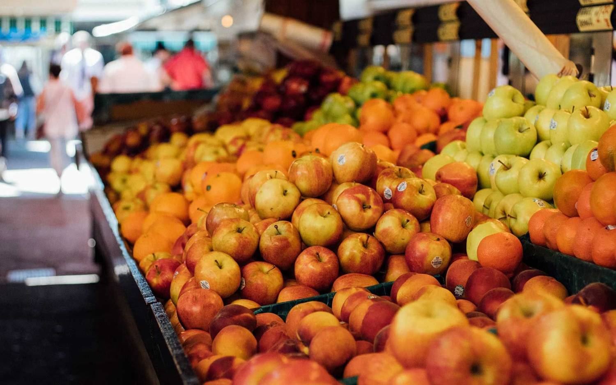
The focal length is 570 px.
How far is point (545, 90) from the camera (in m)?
2.521
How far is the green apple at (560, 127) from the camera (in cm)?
220.9
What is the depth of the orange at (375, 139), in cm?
329.9
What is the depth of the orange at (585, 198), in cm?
170.7
